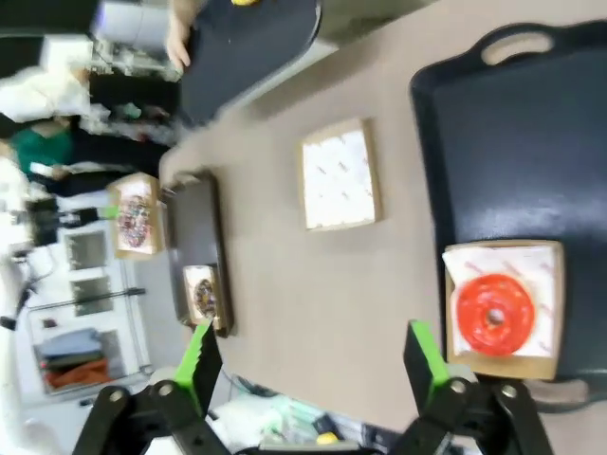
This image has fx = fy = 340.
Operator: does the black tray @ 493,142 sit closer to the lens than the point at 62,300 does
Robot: Yes.
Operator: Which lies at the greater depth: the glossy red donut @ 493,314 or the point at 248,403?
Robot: point at 248,403
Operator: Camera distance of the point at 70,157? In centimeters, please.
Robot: 201.9
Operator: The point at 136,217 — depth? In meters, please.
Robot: 0.541
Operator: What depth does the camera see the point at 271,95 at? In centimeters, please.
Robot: 59.5
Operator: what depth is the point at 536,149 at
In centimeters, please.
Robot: 30.1
